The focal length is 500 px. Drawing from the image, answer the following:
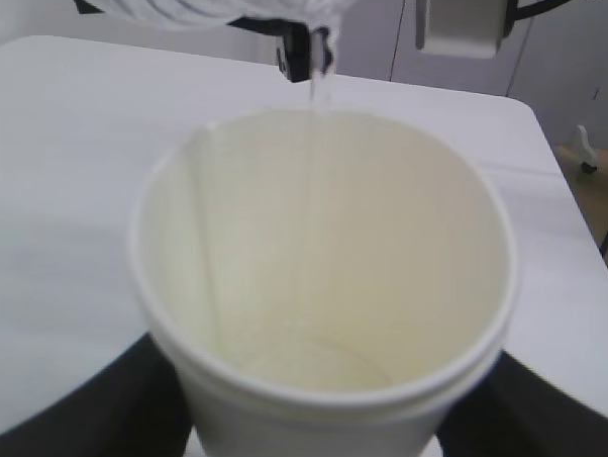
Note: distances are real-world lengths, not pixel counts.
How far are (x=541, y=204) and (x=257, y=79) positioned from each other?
30.3 centimetres

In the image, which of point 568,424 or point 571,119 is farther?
point 571,119

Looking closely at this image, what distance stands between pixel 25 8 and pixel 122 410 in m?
0.614

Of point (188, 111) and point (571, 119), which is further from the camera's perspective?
point (571, 119)

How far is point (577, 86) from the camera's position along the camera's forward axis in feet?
5.359

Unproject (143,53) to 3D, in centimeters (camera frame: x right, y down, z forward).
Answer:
(-17.8, -19.5, 55.1)

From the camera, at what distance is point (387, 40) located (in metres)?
1.662

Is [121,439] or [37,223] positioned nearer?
[121,439]

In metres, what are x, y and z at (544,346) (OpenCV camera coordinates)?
(0.121, 0.059, 0.254)

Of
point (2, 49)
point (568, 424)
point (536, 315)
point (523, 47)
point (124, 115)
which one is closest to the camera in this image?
point (568, 424)

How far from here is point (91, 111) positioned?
423mm

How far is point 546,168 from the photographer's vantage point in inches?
16.26

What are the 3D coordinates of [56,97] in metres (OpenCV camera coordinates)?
(-0.219, -0.116, 0.439)

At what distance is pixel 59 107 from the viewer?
1.395 feet

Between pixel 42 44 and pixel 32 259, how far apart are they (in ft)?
1.236

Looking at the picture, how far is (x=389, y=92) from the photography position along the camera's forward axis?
0.522 metres

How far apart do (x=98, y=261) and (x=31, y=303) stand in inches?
1.57

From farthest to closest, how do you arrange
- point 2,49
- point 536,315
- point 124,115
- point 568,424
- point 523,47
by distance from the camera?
point 523,47
point 2,49
point 124,115
point 536,315
point 568,424

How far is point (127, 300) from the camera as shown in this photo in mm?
256

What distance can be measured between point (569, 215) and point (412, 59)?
146.1 centimetres

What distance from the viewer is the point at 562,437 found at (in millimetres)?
69

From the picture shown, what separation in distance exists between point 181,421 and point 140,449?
22 millimetres

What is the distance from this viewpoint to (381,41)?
166.8 cm
